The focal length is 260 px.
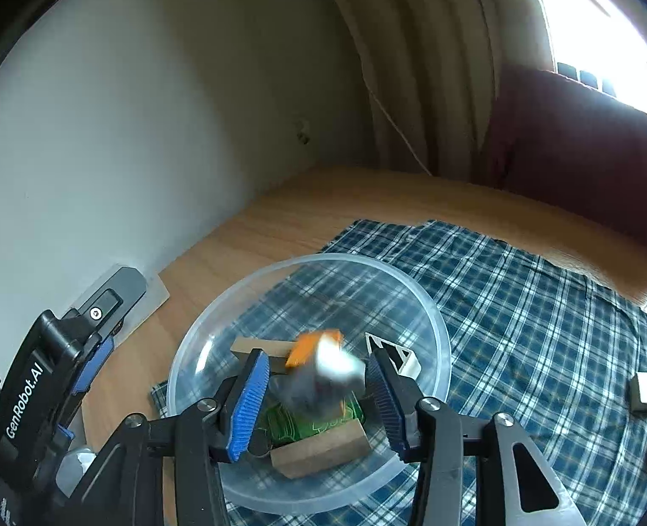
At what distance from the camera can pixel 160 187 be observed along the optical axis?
414 millimetres

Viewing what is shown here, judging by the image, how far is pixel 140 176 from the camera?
1.248 feet

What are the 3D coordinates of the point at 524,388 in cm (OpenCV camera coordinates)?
(14.9, 8.7, 13.2)

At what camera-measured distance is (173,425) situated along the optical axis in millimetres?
61

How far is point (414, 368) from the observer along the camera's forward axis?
0.154 meters

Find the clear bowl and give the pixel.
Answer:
[440, 328]

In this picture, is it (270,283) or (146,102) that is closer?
(270,283)

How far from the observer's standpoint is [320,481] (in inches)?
4.94

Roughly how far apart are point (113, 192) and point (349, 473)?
53.5 centimetres

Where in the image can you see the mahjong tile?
[330, 381]

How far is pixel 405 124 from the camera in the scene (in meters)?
0.578

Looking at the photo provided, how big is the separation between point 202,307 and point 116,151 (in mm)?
346

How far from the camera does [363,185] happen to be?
47.2 centimetres

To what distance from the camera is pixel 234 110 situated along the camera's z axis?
0.456 meters

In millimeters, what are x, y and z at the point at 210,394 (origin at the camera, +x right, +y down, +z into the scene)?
(-103, 116, 197)

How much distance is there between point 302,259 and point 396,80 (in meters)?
0.554

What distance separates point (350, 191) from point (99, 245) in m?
0.488

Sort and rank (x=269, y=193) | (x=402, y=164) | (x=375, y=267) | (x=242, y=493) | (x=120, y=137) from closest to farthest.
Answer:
1. (x=242, y=493)
2. (x=375, y=267)
3. (x=120, y=137)
4. (x=269, y=193)
5. (x=402, y=164)

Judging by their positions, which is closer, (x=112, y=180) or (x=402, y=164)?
(x=112, y=180)
